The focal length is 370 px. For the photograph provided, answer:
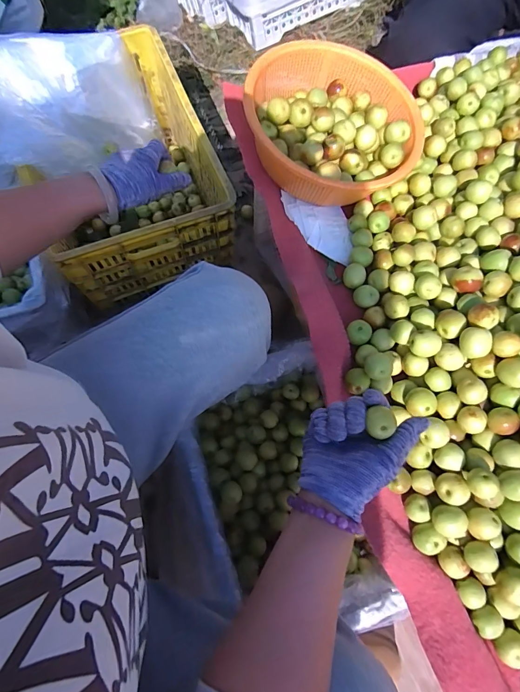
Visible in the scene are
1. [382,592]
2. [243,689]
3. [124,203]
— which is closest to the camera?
[243,689]

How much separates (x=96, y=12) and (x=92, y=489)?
6.005 feet

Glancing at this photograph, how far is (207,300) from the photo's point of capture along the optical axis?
39.4 cm

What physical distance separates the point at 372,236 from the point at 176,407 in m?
0.390

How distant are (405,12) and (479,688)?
1.019 metres

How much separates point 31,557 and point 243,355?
10.49 inches

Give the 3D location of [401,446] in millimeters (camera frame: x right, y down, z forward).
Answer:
(133, 95, 353)

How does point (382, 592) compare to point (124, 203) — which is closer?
point (124, 203)

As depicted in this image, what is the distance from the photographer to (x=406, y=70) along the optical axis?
66.8 centimetres

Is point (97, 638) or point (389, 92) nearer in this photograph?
point (97, 638)

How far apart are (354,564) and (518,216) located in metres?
0.581

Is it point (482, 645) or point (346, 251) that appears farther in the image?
point (346, 251)

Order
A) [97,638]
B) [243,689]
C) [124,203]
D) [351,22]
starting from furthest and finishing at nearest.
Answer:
[351,22], [124,203], [243,689], [97,638]

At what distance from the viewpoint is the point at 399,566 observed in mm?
434

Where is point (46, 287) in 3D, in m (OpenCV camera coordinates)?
(-0.398, -0.109, 0.697)

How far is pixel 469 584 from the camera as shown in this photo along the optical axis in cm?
42.1

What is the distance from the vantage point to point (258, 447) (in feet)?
2.162

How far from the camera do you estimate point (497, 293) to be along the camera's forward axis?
48.4cm

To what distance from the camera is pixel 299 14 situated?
1208 millimetres

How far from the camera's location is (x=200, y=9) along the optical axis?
133.5 centimetres

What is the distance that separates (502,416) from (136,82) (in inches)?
41.83

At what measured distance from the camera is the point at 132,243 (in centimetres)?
71.1

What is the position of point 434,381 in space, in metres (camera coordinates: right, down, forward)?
(0.221, 0.046, 0.474)
